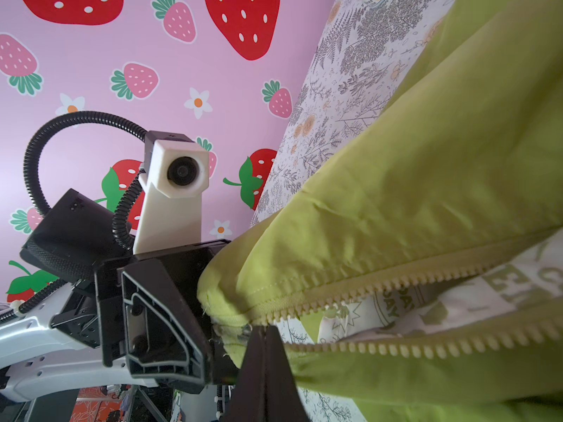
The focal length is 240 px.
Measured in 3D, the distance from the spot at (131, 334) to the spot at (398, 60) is 36.1 cm.
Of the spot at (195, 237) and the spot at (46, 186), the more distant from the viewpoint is the spot at (46, 186).
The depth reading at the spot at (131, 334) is 13.0 cm.
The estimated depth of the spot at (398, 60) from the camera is 28.9 cm.
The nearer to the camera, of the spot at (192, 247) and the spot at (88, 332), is the spot at (192, 247).
